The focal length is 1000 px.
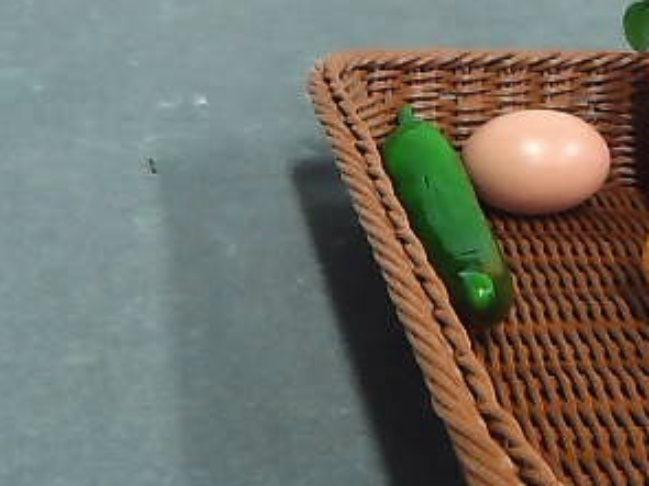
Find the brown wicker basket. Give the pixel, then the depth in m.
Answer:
[430,355], 0.254 m

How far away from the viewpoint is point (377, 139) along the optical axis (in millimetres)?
437

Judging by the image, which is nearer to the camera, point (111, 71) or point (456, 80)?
point (456, 80)

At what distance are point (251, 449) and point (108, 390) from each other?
5.5 cm

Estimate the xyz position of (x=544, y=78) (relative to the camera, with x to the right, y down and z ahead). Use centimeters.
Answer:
(9.7, -7.3, 46.1)

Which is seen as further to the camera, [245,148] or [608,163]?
[245,148]

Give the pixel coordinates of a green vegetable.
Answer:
(447, 214)

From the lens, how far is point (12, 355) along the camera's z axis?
0.338 m

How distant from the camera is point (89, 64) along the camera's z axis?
58.5cm

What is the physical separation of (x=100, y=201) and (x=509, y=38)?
13.55 inches

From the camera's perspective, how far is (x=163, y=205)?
0.443 metres

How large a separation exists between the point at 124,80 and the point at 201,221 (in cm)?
17.0

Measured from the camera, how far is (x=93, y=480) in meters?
0.290

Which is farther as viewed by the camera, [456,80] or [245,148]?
[245,148]

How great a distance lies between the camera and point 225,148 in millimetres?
499

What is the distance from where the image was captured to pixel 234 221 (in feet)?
1.430

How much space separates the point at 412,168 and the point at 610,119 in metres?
0.122

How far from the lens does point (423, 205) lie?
0.380 meters

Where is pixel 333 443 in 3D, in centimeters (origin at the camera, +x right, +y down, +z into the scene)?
(0.3, 6.4, 31.6)
